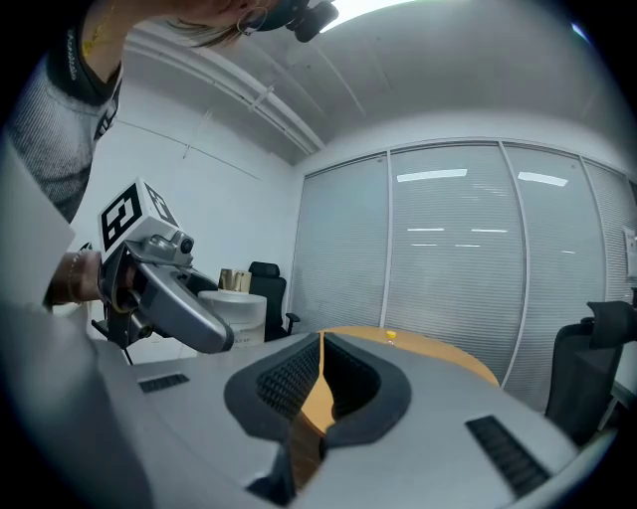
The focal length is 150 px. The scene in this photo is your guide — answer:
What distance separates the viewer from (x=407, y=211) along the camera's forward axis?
1107 millimetres

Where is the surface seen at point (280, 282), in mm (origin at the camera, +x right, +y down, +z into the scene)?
(-458, 298, 1640)

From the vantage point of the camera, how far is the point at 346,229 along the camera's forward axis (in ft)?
4.614

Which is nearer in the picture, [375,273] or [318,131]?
[375,273]

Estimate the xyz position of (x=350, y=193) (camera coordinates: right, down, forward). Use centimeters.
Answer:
(29.7, -63.2, 143.0)

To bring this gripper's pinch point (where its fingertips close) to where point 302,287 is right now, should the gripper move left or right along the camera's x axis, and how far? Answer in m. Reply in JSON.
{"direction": "left", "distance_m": 0.202}

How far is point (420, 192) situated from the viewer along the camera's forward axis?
1.055 meters

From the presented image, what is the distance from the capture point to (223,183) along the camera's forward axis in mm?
1277

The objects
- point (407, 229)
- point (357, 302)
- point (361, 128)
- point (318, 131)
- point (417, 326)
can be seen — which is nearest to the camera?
point (417, 326)

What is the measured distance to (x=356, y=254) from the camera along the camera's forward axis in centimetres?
131.6

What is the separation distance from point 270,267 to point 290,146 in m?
1.740

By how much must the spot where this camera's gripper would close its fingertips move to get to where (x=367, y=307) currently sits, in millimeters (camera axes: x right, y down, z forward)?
(396, 377, 1086)

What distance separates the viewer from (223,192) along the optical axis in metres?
1.290

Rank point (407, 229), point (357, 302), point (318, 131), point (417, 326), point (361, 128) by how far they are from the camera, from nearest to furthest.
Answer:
point (417, 326), point (407, 229), point (357, 302), point (361, 128), point (318, 131)

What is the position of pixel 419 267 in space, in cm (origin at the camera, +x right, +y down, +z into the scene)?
(73.3, 8.7, 100.8)

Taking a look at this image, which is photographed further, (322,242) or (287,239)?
(287,239)

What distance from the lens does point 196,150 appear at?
40.19 inches

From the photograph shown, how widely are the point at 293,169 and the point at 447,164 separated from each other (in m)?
1.842

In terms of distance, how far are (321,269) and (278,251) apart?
66.7 centimetres

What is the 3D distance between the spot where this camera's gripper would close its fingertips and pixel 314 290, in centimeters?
145.3

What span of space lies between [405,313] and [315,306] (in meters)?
0.850

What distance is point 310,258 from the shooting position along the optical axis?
63.32 inches

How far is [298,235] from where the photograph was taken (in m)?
1.759

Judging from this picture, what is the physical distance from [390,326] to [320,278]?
0.772m

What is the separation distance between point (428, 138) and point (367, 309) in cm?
167.1

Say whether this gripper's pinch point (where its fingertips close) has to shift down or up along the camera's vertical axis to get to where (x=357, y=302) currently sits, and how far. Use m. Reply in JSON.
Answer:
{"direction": "down", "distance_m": 0.348}

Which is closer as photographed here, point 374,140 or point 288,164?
point 374,140
